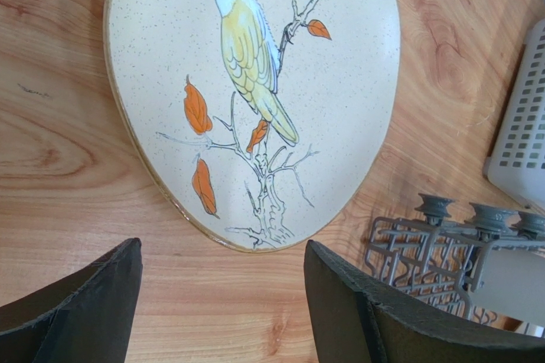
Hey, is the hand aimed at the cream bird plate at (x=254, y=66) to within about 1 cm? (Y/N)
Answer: N
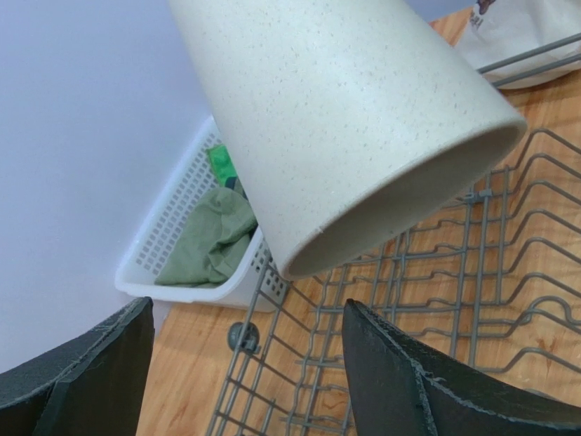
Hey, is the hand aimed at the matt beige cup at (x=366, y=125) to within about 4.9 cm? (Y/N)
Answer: N
